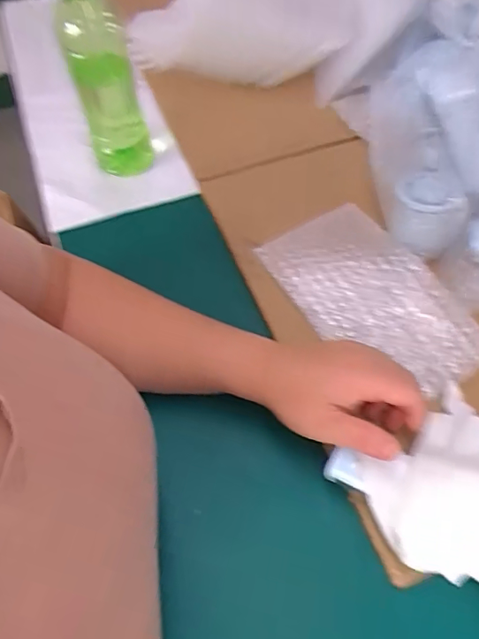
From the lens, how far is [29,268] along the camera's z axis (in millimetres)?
405

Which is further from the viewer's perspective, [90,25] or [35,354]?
[90,25]

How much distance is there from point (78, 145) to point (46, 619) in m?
0.543

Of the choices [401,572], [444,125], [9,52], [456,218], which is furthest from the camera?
[9,52]

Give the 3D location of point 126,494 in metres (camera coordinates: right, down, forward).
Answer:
(-0.064, 0.100, 0.301)

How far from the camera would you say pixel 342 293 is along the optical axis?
0.489 m

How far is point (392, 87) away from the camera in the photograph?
2.015 ft

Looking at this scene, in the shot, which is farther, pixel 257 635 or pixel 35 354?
pixel 257 635

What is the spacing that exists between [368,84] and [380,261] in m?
0.262

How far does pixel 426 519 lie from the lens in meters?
0.367

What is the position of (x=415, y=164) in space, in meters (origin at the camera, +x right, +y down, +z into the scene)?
(0.175, -0.153, 0.531)

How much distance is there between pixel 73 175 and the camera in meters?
0.614

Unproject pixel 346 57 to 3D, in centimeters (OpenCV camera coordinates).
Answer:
(12.3, -30.0, 61.7)

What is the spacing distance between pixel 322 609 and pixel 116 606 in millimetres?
234

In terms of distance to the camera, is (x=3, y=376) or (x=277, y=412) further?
(x=277, y=412)

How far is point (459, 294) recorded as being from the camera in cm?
48.2

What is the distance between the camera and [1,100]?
4.738ft

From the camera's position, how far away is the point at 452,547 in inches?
14.05

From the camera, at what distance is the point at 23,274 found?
0.404m

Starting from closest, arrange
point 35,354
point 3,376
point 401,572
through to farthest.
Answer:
point 3,376 < point 35,354 < point 401,572

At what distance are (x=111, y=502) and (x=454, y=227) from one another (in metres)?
0.382

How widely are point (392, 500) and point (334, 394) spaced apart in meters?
0.086
